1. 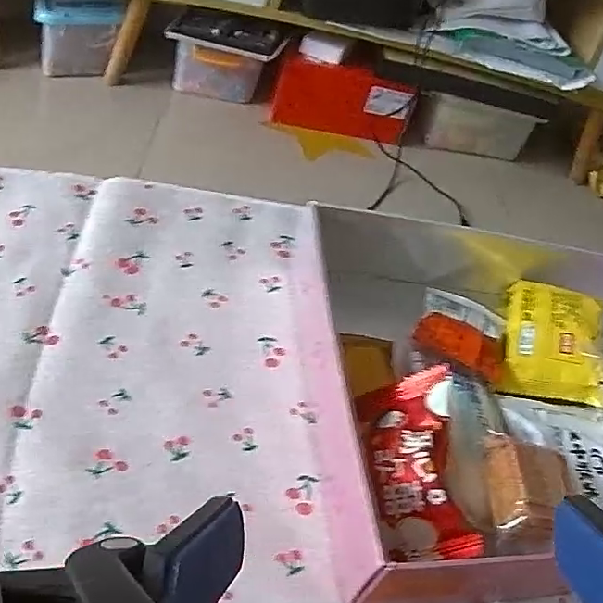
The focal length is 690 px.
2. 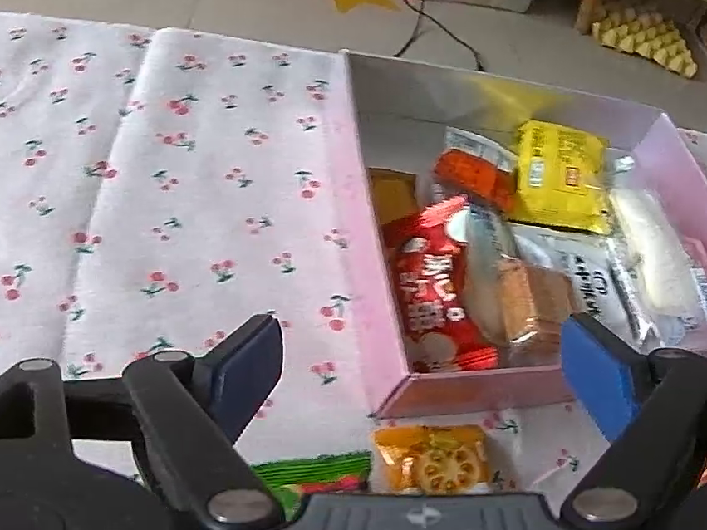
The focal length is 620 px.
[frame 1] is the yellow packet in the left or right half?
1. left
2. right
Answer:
2.
